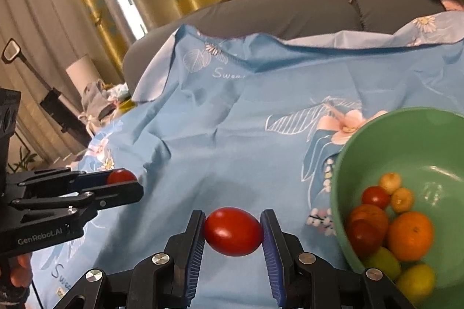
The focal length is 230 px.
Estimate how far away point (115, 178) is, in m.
0.18
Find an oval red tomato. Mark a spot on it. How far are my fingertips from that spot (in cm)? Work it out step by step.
Where the fingertips would meet: pixel (235, 220), depth ~ 12.9 cm
Oval red tomato: pixel (233, 231), depth ~ 10.4 cm
Forward = object depth - fingertip depth = 10.4 - 12.9 = -2.5 cm
Right of the fingertips ~ -0.1 cm
Down from the fingertips ~ -0.2 cm
Total distance = sqrt(forward**2 + right**2 + down**2) = sqrt((-2.5)**2 + (-0.1)**2 + (-0.2)**2) = 2.5 cm
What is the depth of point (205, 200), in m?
0.30
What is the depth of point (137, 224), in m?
0.30
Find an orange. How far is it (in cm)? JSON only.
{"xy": [411, 233], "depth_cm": 13.6}
